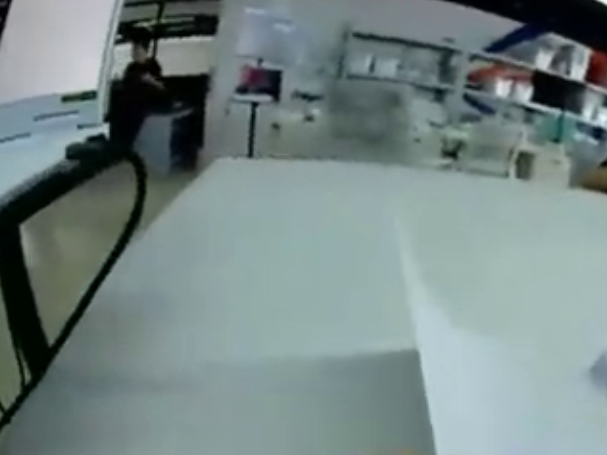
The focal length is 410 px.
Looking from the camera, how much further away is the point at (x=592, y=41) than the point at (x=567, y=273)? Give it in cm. The point at (x=592, y=41) is 401.2 cm farther back.
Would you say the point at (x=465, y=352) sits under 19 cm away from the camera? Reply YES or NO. NO
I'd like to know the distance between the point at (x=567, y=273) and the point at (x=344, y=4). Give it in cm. Best guess: 501.6 cm.
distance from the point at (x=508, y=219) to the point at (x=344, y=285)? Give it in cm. I get 42.0 cm.
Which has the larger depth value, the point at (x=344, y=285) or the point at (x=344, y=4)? The point at (x=344, y=4).
